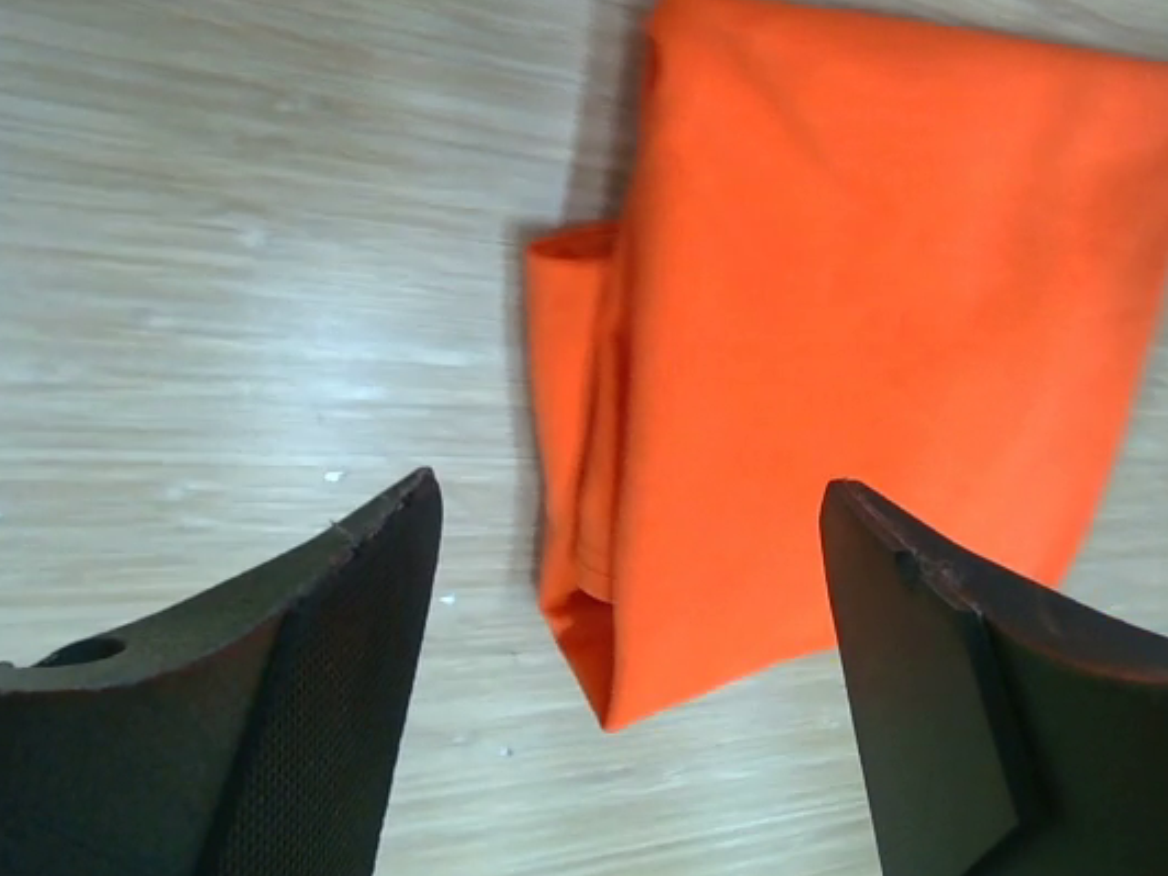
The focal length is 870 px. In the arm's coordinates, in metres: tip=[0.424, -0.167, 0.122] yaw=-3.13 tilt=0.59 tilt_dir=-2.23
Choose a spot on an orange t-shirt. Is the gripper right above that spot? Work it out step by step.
Orange t-shirt: at (896, 337)
Spot straight below the gripper: (490, 299)
Gap right in the image ≈ 0.119 m
Gap up in the image ≈ -0.017 m
Image right, in the arm's axes = (cos(yaw), sin(yaw)) = (cos(-3.13), sin(-3.13)) = (-1.000, -0.012)
Image up, in the arm's axes = (-sin(yaw), cos(yaw)) = (0.012, -1.000)
Move = gap right × image right + gap up × image up = 0.119 × (-1.000, -0.012) + (-0.017) × (0.012, -1.000) = (-0.119, 0.016) m
Target = tip + move = (0.424, -0.167) + (-0.119, 0.016) = (0.305, -0.151) m
Distance to move = √((-0.119)² + 0.016²) = 0.120 m
Lined up (within 0.02 m)? 0.120 ≥ 0.02, so no
